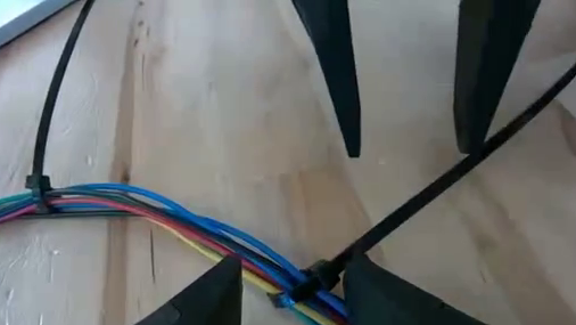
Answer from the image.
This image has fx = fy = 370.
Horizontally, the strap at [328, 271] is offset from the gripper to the right.
